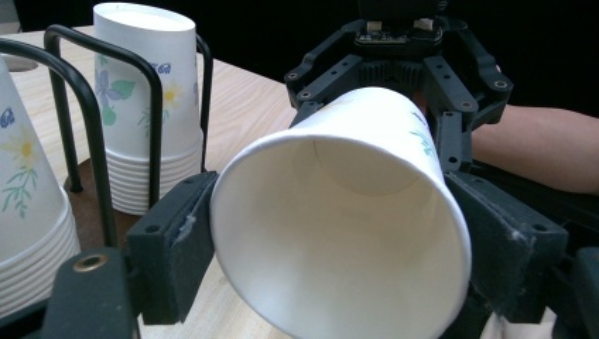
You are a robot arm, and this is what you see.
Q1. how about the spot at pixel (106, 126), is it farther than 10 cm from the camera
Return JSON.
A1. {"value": true}

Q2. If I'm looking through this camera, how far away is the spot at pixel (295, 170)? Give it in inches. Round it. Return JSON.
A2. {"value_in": 5}

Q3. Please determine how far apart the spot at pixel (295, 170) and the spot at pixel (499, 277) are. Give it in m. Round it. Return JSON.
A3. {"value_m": 0.08}

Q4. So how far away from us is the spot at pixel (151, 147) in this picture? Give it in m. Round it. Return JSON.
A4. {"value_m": 0.18}

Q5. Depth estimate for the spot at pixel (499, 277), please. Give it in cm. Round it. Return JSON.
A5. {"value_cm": 7}

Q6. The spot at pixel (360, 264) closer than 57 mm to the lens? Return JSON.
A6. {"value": false}

